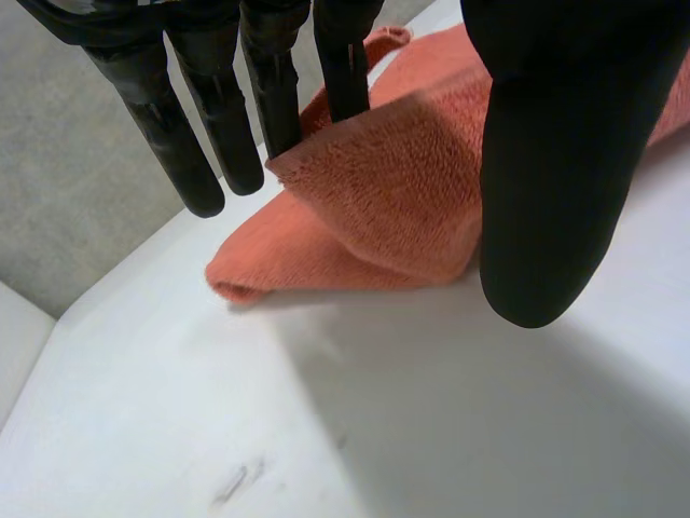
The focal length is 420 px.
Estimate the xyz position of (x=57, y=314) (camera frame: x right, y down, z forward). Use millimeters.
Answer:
(-450, 81, 654)

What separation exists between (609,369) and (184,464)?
184 millimetres

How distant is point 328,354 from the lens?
0.645 ft

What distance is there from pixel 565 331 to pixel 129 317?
410 millimetres

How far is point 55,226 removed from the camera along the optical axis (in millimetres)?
620

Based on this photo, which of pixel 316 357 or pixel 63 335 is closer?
pixel 316 357

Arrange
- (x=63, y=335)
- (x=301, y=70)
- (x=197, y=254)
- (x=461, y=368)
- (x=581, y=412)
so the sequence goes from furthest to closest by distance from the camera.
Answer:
(x=301, y=70) > (x=63, y=335) > (x=197, y=254) > (x=461, y=368) > (x=581, y=412)

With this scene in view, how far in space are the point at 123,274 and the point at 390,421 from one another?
54.9cm

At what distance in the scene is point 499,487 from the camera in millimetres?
112

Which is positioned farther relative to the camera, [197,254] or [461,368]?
[197,254]

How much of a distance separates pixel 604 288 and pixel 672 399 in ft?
0.14

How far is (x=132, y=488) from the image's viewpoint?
211 mm

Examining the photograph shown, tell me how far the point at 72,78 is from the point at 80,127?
64 mm

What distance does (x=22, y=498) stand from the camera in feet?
0.91

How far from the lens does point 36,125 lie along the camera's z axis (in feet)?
1.87

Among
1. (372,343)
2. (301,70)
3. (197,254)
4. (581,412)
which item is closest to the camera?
(581,412)

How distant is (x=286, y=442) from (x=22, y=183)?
0.63 m

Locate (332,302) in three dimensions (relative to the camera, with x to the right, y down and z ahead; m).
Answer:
(-0.007, 0.021, 0.225)

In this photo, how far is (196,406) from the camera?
232 millimetres

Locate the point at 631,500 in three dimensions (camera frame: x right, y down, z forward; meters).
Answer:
(0.064, 0.054, 0.095)

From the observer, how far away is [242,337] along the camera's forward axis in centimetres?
25.7

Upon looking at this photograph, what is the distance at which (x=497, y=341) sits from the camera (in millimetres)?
146

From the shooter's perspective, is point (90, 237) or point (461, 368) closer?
point (461, 368)
